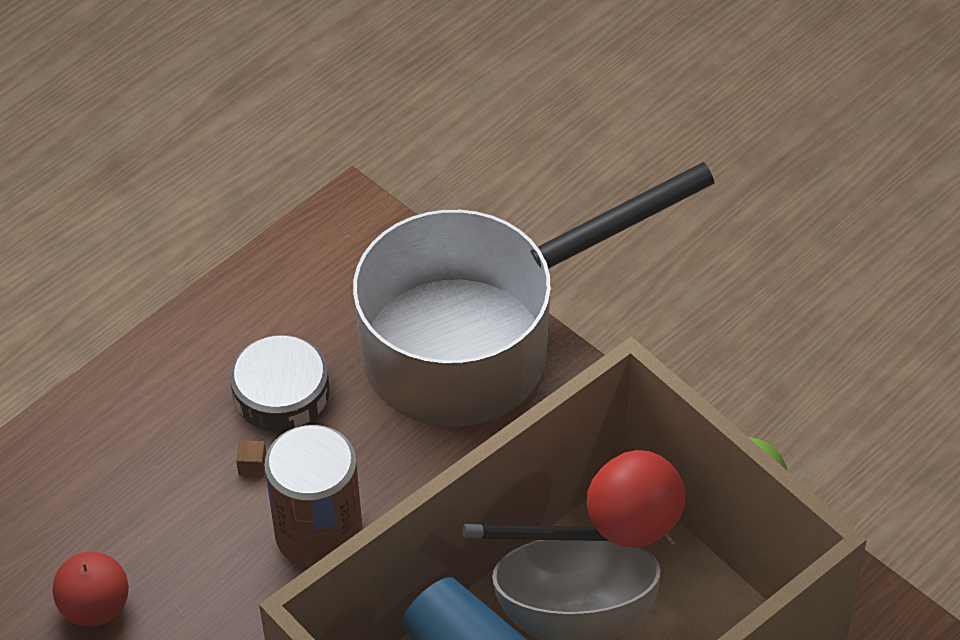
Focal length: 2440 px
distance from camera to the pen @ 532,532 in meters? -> Around 1.91 metres.
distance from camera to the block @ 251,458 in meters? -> Around 2.08 metres.
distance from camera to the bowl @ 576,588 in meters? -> Around 1.94 metres.
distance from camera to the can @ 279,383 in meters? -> Around 2.11 metres.
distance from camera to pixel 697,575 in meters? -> Around 2.02 metres.
